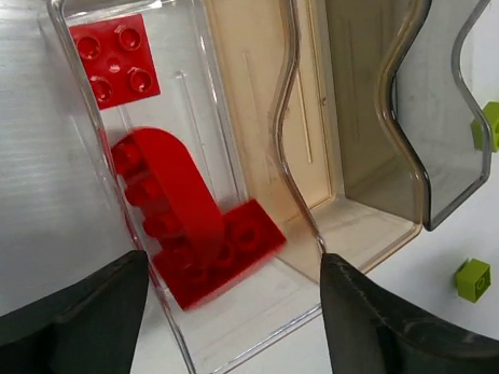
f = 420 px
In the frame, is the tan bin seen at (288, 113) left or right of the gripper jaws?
right
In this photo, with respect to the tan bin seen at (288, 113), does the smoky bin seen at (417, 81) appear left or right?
right
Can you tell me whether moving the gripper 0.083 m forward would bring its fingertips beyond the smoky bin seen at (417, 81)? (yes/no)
no
